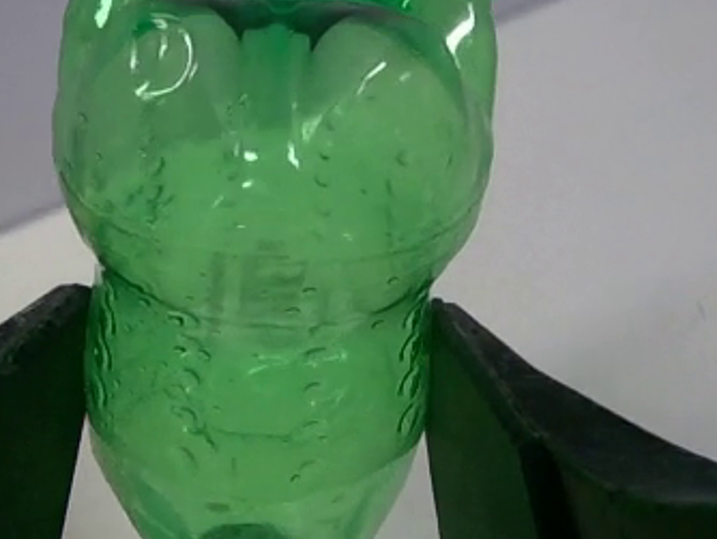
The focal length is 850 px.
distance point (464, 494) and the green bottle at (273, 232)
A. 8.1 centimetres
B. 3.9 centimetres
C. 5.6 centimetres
B. 3.9 centimetres
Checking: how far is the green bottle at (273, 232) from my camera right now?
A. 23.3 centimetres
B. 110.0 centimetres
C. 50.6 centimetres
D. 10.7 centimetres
D. 10.7 centimetres
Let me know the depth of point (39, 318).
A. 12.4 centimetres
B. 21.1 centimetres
A. 12.4 centimetres
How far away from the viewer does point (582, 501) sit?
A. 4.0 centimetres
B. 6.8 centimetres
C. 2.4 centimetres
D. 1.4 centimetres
B. 6.8 centimetres
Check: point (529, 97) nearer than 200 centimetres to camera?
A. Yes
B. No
A. Yes
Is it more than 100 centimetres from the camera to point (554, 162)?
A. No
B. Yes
A. No
